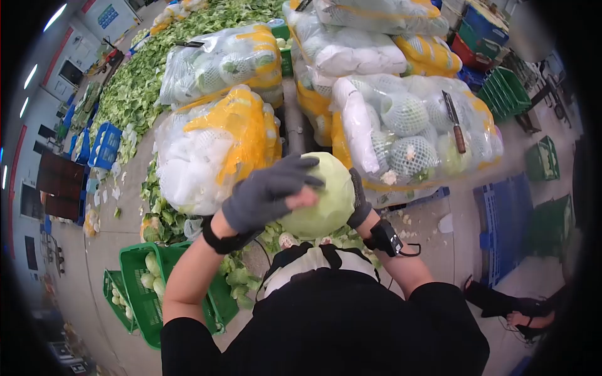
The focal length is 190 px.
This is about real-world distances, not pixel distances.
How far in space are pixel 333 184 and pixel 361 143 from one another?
36.8 centimetres

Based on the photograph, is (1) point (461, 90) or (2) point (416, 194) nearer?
(1) point (461, 90)

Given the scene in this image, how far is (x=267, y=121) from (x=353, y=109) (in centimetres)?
45.3

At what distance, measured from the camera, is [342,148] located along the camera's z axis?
2.768 ft

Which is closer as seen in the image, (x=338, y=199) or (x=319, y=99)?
(x=338, y=199)

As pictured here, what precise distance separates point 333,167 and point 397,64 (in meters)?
0.724

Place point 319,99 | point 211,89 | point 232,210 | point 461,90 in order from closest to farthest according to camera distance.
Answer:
point 232,210 < point 461,90 < point 211,89 < point 319,99

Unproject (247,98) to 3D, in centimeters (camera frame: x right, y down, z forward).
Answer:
(-20.2, -36.5, 74.4)

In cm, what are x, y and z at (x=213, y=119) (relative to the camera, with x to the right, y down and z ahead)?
(-32.0, -25.4, 68.1)

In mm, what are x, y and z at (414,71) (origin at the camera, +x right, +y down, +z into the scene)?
(609, -573, 717)

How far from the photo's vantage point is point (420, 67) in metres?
0.690

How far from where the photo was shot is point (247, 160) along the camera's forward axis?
2.368 ft

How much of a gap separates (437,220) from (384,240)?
55.91 inches

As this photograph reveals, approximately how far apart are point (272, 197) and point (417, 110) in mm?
558

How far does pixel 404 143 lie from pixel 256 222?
1.708 feet

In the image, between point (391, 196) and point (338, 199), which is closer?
point (338, 199)

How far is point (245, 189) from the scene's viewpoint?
233mm

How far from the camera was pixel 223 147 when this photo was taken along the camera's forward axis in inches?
28.23

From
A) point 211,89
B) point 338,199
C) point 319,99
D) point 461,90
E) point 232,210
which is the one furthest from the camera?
point 319,99

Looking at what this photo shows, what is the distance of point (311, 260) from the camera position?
435 millimetres

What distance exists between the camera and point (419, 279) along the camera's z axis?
0.887 feet

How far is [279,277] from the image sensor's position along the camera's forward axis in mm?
435

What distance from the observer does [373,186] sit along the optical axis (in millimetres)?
645
